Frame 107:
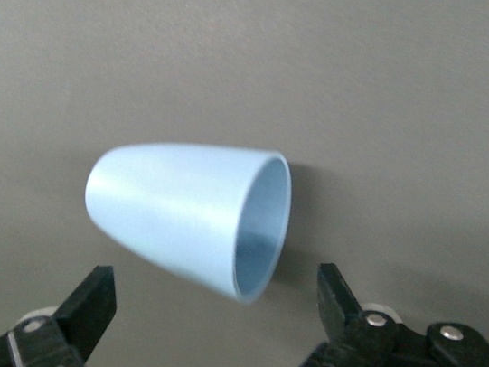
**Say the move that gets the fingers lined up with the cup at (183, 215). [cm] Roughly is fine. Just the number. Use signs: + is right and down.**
(-2, -3)

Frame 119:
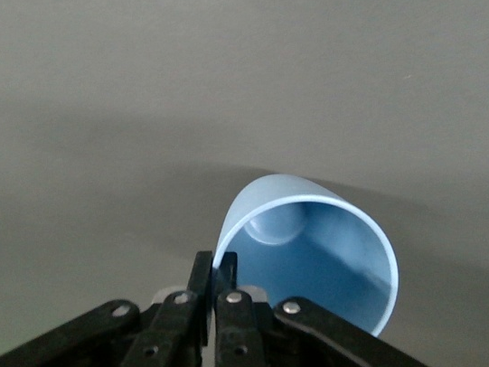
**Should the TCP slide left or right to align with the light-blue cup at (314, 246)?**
right

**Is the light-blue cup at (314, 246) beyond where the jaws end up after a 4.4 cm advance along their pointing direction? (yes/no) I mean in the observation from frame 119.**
Yes

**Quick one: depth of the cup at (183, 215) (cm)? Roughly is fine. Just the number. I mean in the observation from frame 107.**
16

